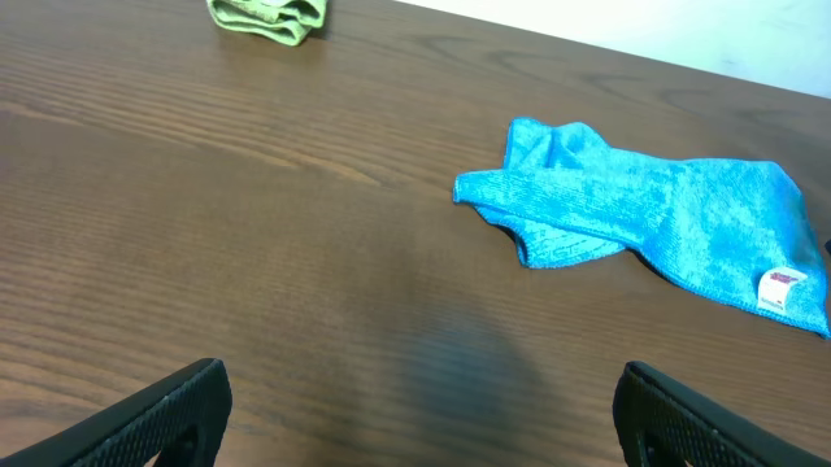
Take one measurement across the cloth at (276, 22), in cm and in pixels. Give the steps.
Real span ≈ 10.4 cm
Endpoints: (216, 22), (322, 22)
Span in pixels = 322 - 216 = 106 px
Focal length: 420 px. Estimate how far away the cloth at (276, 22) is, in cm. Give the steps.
Depth = focal length × real span / span in pixels = 420 × 10.4 / 106 = 41.2 cm
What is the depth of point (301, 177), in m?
0.307
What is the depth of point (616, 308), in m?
0.277
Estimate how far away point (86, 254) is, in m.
0.238
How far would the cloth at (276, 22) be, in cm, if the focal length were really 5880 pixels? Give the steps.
Depth = focal length × real span / span in pixels = 5880 × 10.4 / 106 = 576.9 cm
